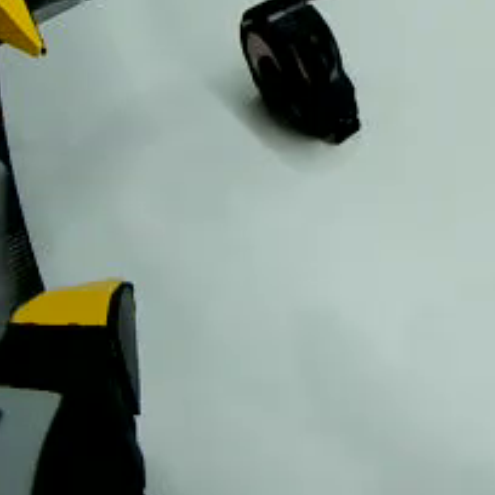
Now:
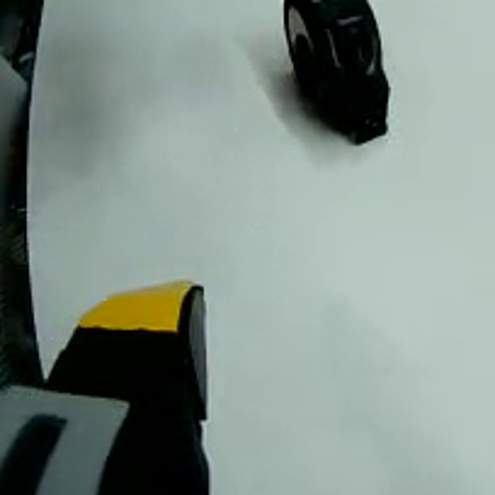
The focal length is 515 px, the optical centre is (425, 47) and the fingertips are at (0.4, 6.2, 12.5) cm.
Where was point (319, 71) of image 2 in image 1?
[286, 86]
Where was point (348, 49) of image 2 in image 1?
[312, 59]
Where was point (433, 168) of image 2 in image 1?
[409, 151]
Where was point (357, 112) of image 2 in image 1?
[330, 115]
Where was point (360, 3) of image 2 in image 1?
[313, 15]
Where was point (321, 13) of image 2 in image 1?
[281, 30]
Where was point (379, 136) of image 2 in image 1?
[354, 134]
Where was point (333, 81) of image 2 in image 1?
[302, 92]
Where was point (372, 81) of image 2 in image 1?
[337, 85]
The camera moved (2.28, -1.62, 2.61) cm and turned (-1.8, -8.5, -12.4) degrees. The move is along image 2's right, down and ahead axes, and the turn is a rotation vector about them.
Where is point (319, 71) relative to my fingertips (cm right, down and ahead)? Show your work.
Match in image 1: (286, 86)
Lens distortion: small
Corrected for the turn = (286, 86) rotated by (1.8, 8.5, 12.4) degrees = (362, 47)
Parallax in x = 362 − 319 = 43 px
Pixels from centre = 362 − 425 = -63 px
Depth = (focal length × move right − pixels from centre × move ahead) / parallax = (515 × 2.28 − (-63) × 2.61) / 43 = (1174.2 − (-164.43)) / 43 = 1338.63 / 43 = 31.1 cm
Right of the camera ≈ -6.5 cm
Down from the camera ≈ 1.5 cm
From the fingertips = (right, down, depth) − fingertips = (-6.5, 1.5, 31.1) − (0.4, 6.2, 12.5) = (-6.9, -4.7, 18.6) cm
Between the fingers? no
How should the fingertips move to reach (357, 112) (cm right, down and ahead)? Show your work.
Match in image 1: (330, 115)
Lens distortion: small
Corrected for the turn = (330, 115) rotated by (1.8, 8.5, 12.4) degrees = (397, 84)
Parallax in x = 397 − 357 = 40 px
Pixels from centre = 397 − 425 = -28 px
Depth = (focal length × move right − pixels from centre × move ahead) / parallax = (515 × 2.28 − (-28) × 2.61) / 40 = (1174.2 − (-73.08)) / 40 = 1247.28 / 40 = 31.2 cm
Right of the camera = (x − centre x) × depth / focal length = (357 − 425) × 31.2 / 515 = -4.1 cm
Down from the camera = (y − centre y) × depth / focal length = (112 − 47) × 31.2 / 515 = 3.9 cm
From the fingertips = (right, down, depth) − fingertips = (-4.1, 3.9, 31.2) − (0.4, 6.2, 12.5) = (-4.5, -2.3, 18.7) cm
Between the fingers? no
